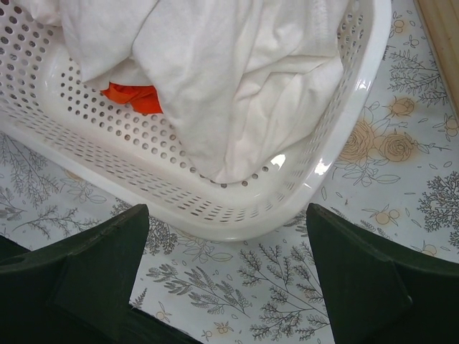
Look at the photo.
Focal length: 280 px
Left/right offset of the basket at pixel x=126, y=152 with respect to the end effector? 11cm to the left
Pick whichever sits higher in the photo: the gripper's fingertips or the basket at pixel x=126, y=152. the basket at pixel x=126, y=152
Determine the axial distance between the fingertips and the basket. 13cm
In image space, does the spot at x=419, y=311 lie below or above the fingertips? below
